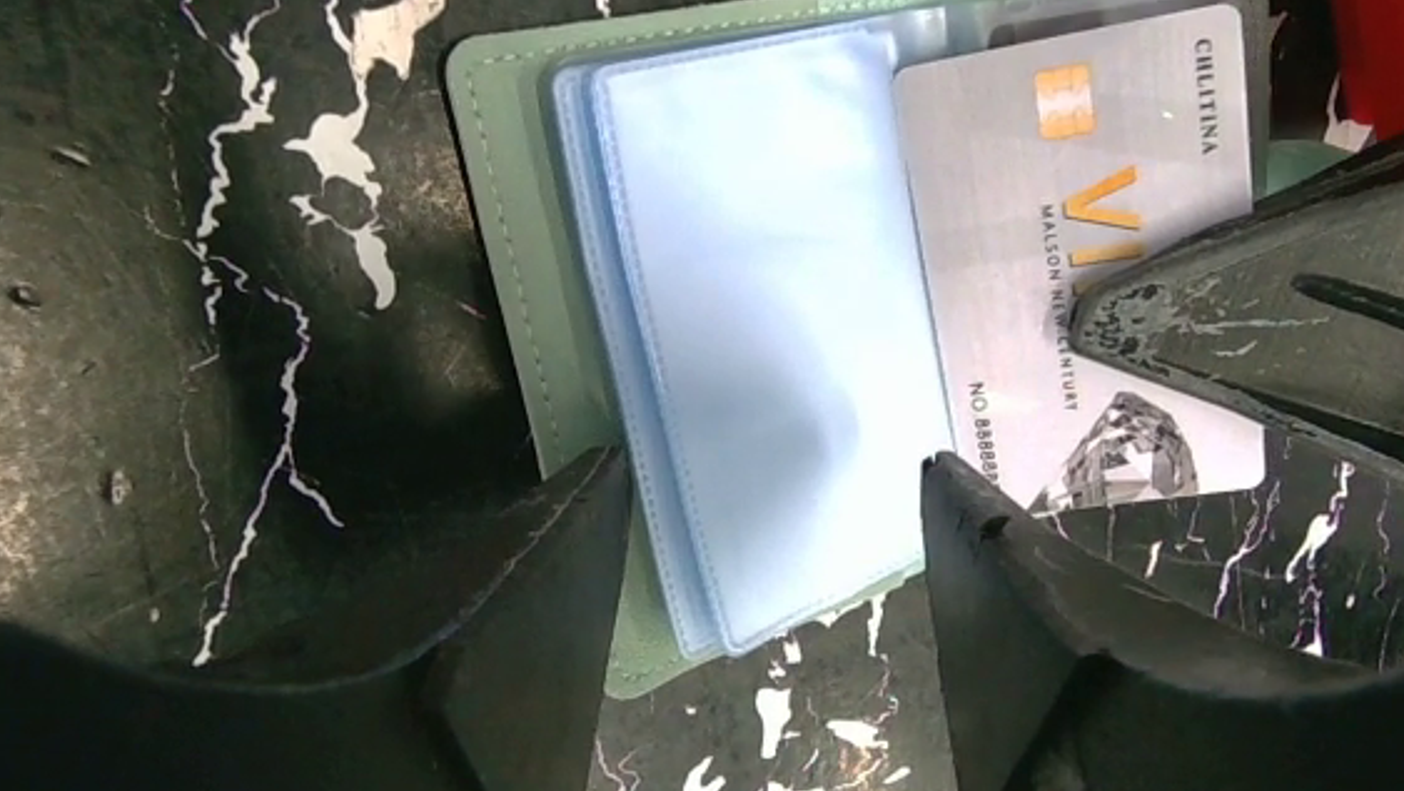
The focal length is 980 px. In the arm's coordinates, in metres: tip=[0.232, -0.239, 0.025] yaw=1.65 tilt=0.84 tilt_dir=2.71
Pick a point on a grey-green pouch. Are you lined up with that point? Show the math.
Grey-green pouch: at (497, 76)
Where the gripper would land if lowered straight down: (748, 463)
Error right in the picture ≈ -0.036 m
Error up in the picture ≈ 0.058 m
Picture right, in the arm's axes = (cos(yaw), sin(yaw)) = (cos(1.65), sin(1.65)) = (-0.079, 0.997)
Picture up, in the arm's axes = (-sin(yaw), cos(yaw)) = (-0.997, -0.079)
Move = error right · picture right + error up · picture up = -0.036 · (-0.079, 0.997) + 0.058 · (-0.997, -0.079) = (-0.055, -0.040) m
New position = tip + move = (0.232, -0.239) + (-0.055, -0.040) = (0.177, -0.279) m
Length of the move = √((-0.055)² + (-0.040)²) = 0.068 m
Lined up (within 0.02 m)? 0.068 ≥ 0.02, so no
